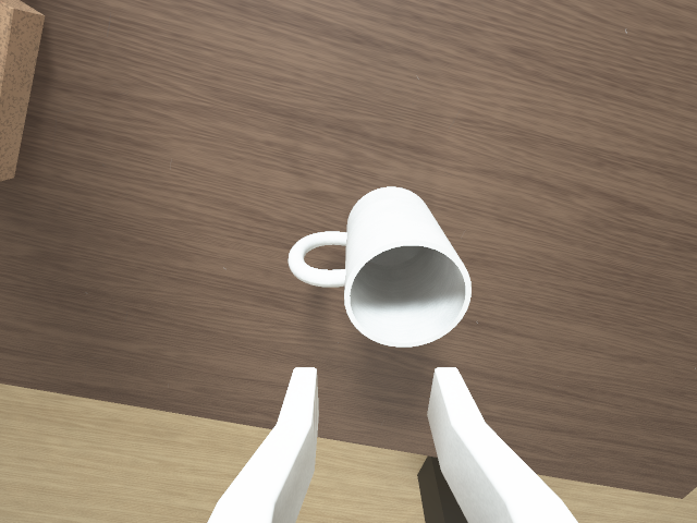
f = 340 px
For this image, determine the depth of the surface at (562, 483).
[A] 1463mm
[B] 2855mm
=> [A] 1463mm
What's the depth to the mug @ (396, 278)?
[A] 262mm
[B] 463mm
=> [A] 262mm
Depth to the surface at (393, 368), please.
[A] 338mm
[B] 660mm
=> [A] 338mm
I'd like to know the distance between the mug @ (396, 278) and the surface at (178, 25).
[A] 1009mm
[B] 470mm
[C] 219mm
[D] 2164mm
=> [C] 219mm
